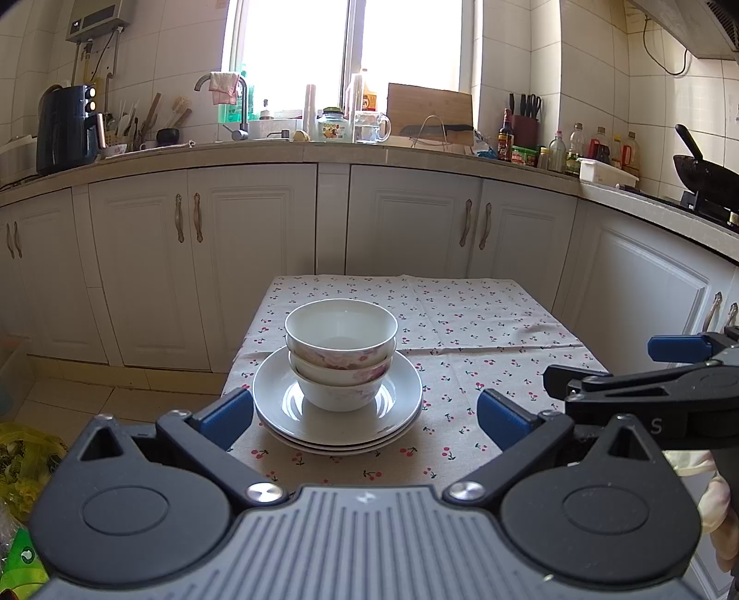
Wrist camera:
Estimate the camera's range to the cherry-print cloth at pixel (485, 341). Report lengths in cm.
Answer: 52.6
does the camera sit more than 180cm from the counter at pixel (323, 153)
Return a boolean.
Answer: False
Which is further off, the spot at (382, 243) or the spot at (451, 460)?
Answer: spot at (382, 243)
